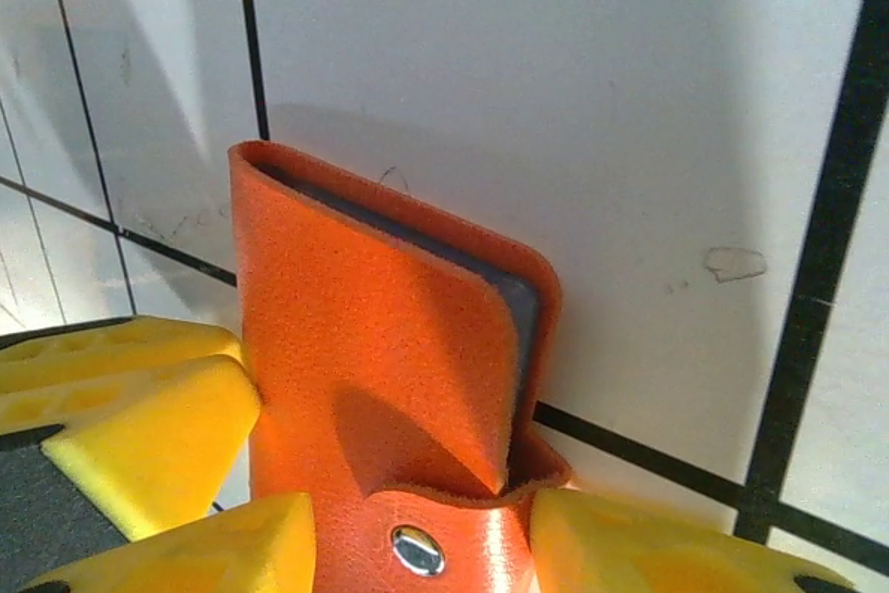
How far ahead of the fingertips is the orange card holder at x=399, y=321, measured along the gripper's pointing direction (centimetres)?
Approx. 0.8 cm.
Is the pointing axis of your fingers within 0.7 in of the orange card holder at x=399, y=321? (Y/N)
N
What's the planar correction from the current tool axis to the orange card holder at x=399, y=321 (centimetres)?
Left: 0.4 cm, up: 3.1 cm.
